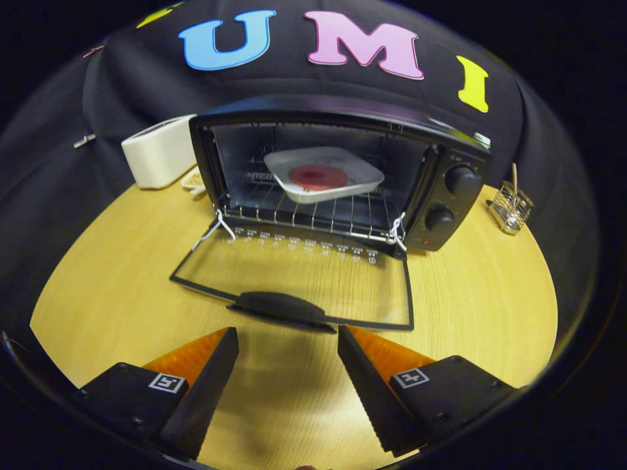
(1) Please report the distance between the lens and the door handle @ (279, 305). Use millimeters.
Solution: 200 mm
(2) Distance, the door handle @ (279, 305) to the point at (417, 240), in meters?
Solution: 0.194 m
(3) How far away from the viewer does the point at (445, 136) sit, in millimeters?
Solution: 156 mm
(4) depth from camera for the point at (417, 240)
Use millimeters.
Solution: 259 mm
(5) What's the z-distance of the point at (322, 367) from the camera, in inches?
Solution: 6.4 in
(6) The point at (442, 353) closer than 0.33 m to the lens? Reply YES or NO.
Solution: YES
